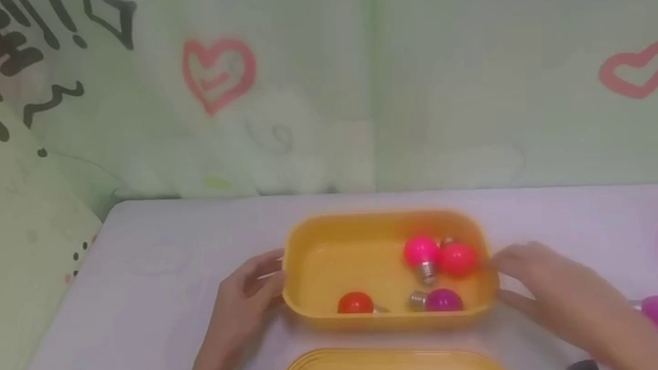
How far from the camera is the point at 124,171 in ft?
2.299

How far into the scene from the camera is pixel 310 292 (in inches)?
22.43

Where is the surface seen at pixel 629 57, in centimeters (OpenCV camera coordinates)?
(33.9, -16.0, 52.0)

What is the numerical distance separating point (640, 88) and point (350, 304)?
449mm

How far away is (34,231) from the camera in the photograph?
534mm

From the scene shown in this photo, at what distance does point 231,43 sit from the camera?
558mm

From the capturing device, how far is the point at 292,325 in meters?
0.540

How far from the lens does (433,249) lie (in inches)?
21.96

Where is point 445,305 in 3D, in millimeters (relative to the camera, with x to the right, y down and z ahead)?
(134, 154, 508)

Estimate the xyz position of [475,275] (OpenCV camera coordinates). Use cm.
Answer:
(18.0, 12.3, 54.4)

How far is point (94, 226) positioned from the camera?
67.8cm

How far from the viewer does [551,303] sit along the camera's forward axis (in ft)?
1.230

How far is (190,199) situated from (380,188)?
314 millimetres

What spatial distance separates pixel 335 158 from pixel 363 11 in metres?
0.227

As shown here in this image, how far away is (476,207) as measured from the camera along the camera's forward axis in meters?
0.671
